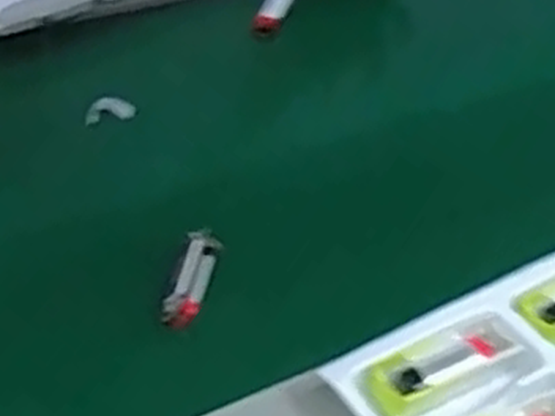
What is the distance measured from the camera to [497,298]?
0.532 metres

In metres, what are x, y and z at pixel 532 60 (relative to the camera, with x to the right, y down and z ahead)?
(0.307, -0.178, 1.145)

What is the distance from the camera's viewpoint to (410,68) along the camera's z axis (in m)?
1.020

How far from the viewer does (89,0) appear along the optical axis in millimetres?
758

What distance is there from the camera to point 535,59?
1147mm

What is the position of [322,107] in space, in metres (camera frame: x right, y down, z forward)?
(0.046, -0.103, 0.974)

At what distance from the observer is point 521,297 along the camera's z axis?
0.535 m

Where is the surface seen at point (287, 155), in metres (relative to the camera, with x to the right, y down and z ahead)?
(0.011, -0.055, 0.986)

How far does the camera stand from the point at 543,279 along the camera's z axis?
548 millimetres

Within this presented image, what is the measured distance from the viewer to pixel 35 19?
28.74 inches

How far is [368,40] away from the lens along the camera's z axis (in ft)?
3.168

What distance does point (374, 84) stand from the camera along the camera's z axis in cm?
99.5

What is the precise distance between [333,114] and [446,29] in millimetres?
160
